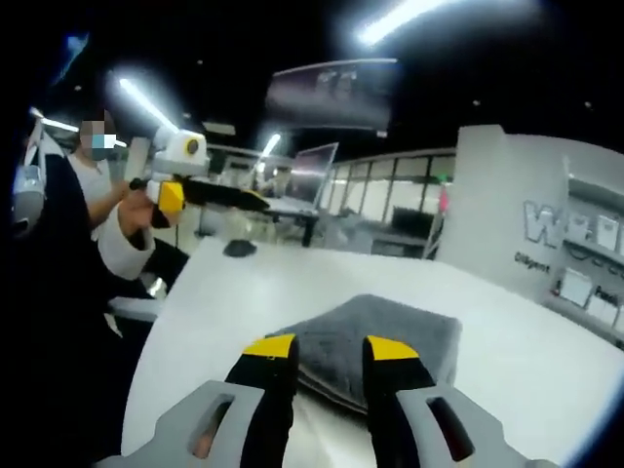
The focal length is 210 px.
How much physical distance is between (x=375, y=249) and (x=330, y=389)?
225.8 centimetres

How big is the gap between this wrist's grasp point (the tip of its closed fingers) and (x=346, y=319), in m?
0.10

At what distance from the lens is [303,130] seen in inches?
27.99

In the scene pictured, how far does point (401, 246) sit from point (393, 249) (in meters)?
0.14

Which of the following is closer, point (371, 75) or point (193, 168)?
point (193, 168)

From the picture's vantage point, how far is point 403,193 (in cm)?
409.5

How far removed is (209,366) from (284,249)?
504mm

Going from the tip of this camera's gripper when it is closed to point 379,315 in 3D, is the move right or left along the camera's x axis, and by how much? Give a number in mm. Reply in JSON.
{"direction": "right", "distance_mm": 57}

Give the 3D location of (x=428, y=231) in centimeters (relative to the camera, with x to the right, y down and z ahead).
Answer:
(159.1, -17.3, 293.6)

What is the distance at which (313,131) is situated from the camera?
0.70 m

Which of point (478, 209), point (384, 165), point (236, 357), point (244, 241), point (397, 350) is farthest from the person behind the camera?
point (384, 165)

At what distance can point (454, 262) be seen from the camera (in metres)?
2.52

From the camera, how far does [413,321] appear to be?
0.766ft

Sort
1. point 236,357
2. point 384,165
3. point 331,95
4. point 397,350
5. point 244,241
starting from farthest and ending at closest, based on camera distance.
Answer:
point 384,165, point 331,95, point 244,241, point 236,357, point 397,350

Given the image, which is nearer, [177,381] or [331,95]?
[177,381]

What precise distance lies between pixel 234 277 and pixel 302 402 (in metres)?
0.28

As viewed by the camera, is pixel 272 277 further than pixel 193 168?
Yes

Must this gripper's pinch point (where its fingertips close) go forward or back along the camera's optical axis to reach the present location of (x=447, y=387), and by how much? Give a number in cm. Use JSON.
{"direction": "back", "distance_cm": 7.7}

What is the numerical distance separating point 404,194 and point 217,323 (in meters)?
4.39

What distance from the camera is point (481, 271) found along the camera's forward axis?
2182mm

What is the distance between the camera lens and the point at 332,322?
0.689 ft

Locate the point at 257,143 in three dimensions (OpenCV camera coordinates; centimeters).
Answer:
(-182.7, -267.2, 493.5)

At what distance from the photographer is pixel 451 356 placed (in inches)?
6.34

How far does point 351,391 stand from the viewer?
122 millimetres

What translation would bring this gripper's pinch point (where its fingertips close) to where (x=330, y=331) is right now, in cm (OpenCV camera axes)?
(-0.7, 3.2, 6.4)

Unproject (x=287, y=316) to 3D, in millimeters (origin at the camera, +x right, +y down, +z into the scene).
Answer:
(-55, 106, 282)

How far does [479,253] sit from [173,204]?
3.03 m
